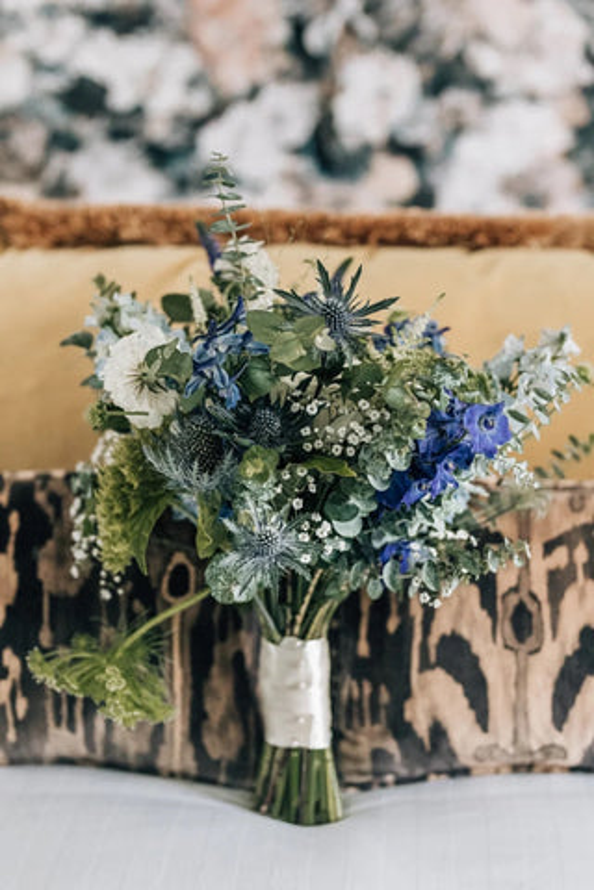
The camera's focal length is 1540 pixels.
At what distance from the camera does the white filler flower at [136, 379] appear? ~37.2 inches
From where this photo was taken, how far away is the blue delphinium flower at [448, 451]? ~36.5 inches
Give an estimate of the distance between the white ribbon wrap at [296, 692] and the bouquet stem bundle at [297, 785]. ~2.6 inches
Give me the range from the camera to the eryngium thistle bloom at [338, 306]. ~36.4 inches
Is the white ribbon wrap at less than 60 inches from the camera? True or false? true
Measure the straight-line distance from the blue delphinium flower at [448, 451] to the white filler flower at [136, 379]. ~7.7 inches
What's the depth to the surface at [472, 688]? ~44.2 inches
